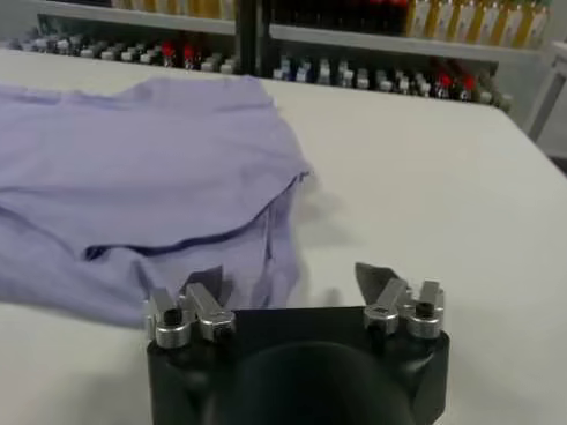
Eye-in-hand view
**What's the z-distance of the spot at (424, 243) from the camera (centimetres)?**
About 27.8 centimetres from the camera.

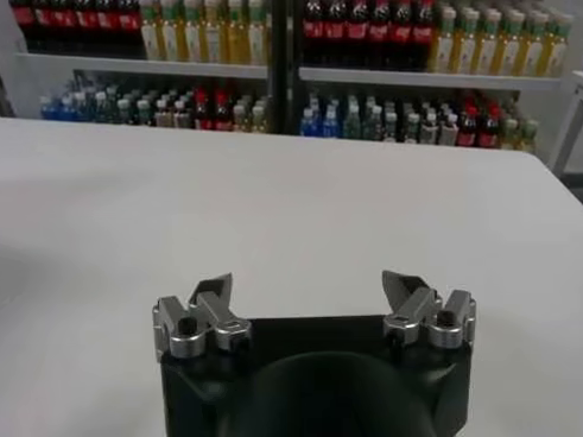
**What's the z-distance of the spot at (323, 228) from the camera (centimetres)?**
About 41.5 centimetres from the camera.

